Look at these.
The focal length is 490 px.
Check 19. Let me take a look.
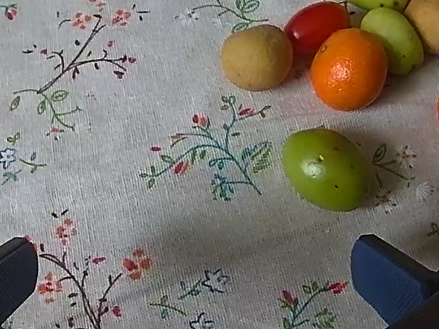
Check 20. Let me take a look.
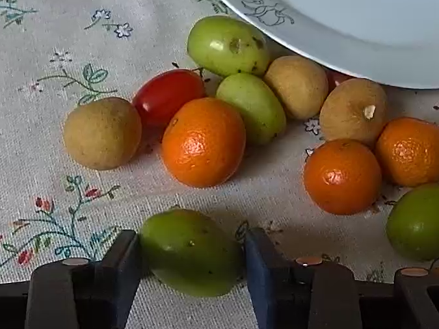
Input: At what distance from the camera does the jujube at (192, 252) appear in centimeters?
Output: 15.0 cm
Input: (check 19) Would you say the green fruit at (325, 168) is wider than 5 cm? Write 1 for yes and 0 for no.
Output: 0
